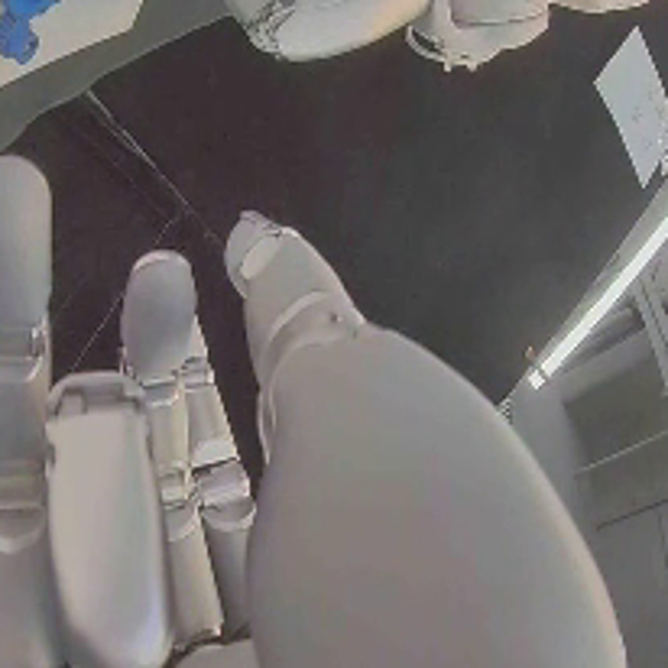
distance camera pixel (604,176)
~100.3 centimetres
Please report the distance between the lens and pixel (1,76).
~20.0 centimetres
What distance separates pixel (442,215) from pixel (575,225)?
~37.1 centimetres
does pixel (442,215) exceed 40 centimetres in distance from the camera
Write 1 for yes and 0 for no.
1
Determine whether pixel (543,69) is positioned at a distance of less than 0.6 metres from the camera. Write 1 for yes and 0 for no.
0
